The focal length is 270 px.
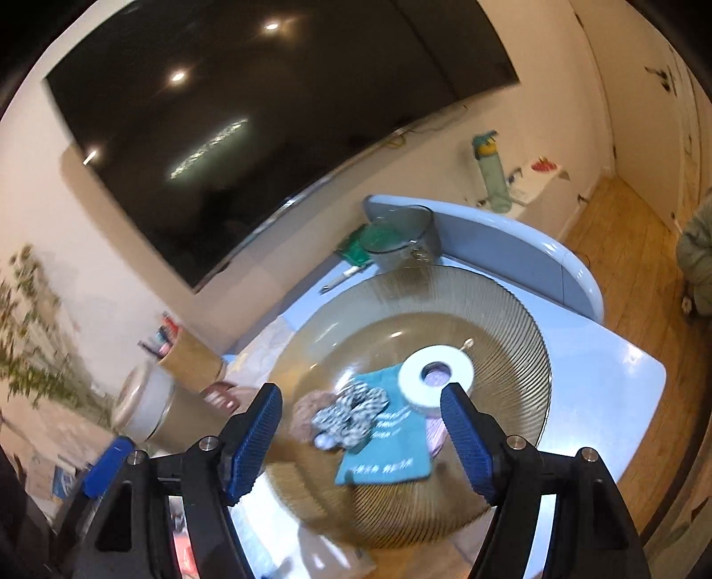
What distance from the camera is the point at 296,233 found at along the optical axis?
0.511 meters

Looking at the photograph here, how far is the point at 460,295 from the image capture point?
285 mm

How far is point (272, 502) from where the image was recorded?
193 mm

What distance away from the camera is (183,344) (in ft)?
1.338

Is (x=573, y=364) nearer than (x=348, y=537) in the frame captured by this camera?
No

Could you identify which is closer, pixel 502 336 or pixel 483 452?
pixel 483 452

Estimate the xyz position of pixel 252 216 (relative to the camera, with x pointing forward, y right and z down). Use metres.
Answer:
(0.362, -0.156, -0.144)

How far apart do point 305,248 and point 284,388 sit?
32.3cm

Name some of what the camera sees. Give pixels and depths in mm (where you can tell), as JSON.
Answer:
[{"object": "black-and-white patterned scrunchie", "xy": [351, 411], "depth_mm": 249}, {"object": "teal cloth packet", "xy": [387, 454], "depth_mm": 222}, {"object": "green book", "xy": [356, 245]}, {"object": "ribbed amber glass plate", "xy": [503, 311]}, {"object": "clear measuring jug", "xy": [400, 240]}, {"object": "white tape roll", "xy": [435, 374], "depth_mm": 246}]

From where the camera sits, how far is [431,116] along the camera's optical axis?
0.419 m

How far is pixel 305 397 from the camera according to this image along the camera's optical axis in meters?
0.271

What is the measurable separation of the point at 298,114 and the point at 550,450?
0.513 metres

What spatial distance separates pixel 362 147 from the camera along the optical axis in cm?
39.4

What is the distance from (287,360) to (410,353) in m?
0.142

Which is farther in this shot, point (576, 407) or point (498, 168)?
point (498, 168)

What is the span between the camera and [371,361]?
320 millimetres

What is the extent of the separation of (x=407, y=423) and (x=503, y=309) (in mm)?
137

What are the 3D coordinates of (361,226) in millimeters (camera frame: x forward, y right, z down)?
(572, 5, -193)
